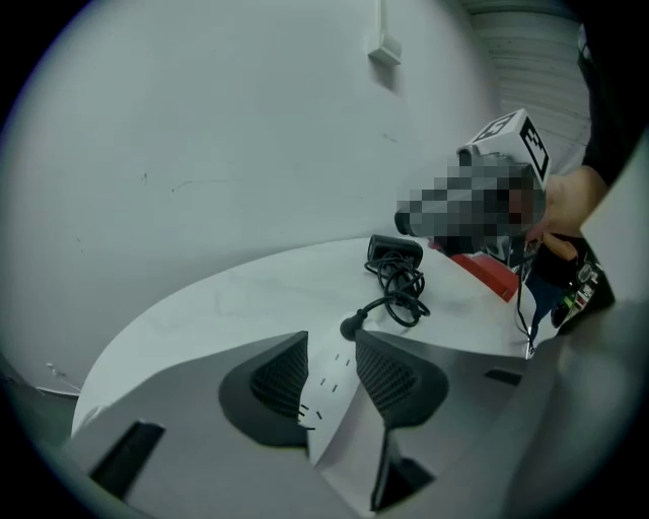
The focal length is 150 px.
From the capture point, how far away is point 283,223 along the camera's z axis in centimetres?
35.1

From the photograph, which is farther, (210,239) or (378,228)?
(378,228)

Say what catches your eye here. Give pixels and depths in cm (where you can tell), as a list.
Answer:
- black cord (407, 295)
- strip (330, 390): 11.9 cm
- plug (350, 326)

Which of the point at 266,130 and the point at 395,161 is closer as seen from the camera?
the point at 266,130

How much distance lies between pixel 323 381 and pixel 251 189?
33.9 cm

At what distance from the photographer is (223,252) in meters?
0.31

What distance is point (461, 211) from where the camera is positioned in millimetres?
83

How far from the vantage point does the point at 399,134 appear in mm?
369

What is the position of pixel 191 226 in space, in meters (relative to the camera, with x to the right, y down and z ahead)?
(-0.272, -0.065, 0.248)

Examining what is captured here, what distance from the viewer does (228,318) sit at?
20.0 centimetres

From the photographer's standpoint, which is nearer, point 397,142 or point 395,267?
point 395,267

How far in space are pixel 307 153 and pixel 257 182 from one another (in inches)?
4.99

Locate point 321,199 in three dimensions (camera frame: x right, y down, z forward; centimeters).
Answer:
(-0.9, -14.9, 36.8)

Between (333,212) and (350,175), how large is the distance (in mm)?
108

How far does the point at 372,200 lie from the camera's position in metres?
0.45

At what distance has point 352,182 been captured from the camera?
38.4 cm

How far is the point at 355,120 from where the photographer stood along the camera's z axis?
0.30 meters

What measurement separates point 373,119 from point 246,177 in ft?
1.17
